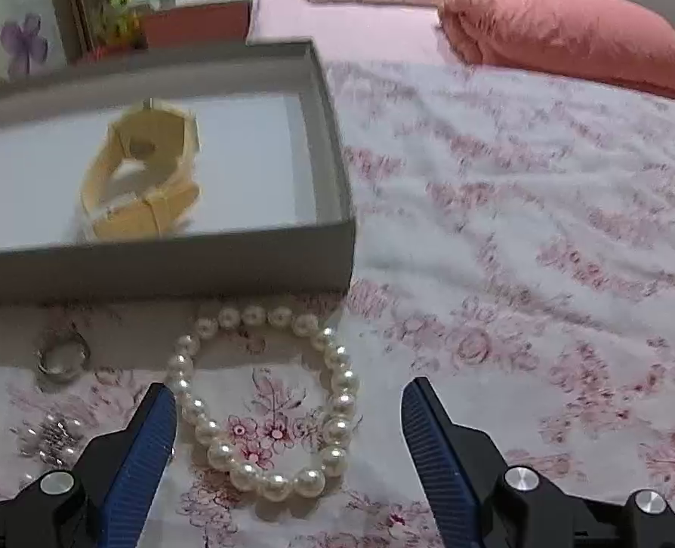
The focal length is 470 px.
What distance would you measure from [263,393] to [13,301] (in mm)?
119

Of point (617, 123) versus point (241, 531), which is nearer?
point (241, 531)

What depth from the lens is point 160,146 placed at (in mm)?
227

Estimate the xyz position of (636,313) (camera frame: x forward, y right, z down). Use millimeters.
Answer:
(180, 137, 18)

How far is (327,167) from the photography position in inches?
8.72

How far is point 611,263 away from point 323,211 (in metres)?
0.144

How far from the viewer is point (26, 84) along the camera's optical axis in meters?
0.282

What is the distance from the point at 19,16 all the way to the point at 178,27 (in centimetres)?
66.7

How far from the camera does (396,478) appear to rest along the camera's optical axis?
0.435 ft

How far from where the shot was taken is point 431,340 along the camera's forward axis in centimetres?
16.9

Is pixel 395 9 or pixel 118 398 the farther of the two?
pixel 395 9

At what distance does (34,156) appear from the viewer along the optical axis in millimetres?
254

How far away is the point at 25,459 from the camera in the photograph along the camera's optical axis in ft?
0.410

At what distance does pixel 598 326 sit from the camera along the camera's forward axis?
17.4cm

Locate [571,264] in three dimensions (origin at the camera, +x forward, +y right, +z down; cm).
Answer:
(19.9, 11.0, -0.4)

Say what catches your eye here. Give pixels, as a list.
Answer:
- pearl bracelet (269,401)
- cream wristwatch (140,182)
- ring (61,359)

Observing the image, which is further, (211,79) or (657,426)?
(211,79)

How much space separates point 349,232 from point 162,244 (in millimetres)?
65
